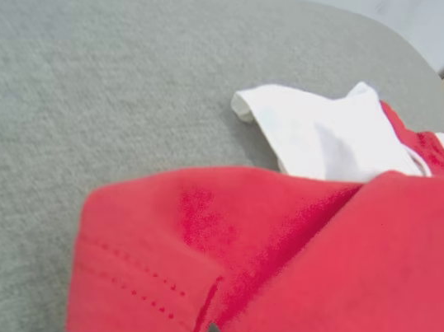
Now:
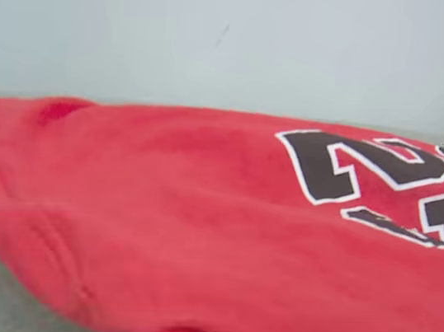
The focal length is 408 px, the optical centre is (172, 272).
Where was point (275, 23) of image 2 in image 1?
out of view
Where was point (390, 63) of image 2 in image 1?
out of view
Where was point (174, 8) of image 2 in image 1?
out of view
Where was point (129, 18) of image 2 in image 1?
out of view
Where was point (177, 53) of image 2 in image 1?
out of view
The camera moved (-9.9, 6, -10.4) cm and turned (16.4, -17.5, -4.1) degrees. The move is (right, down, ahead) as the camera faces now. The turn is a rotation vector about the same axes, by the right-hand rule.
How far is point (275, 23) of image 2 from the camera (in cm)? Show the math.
Match in image 1: out of view, so can't triangulate
Depth ~ 45.6 cm
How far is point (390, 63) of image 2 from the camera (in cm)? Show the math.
Match in image 1: out of view, so can't triangulate
Depth ~ 54.0 cm
